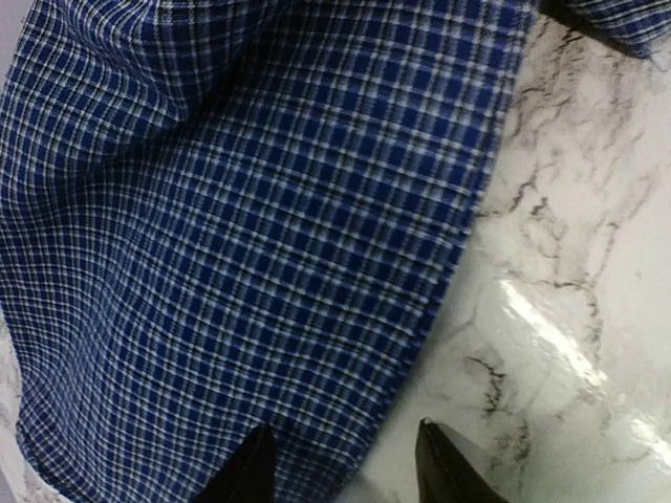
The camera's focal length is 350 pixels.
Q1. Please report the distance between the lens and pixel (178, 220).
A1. approx. 95 millimetres

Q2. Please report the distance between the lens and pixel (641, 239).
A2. approx. 77 millimetres

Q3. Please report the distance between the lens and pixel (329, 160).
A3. approx. 89 millimetres

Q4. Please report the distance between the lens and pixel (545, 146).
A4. approx. 88 millimetres

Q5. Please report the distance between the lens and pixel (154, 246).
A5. approx. 97 millimetres

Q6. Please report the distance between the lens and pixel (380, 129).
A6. approx. 86 millimetres

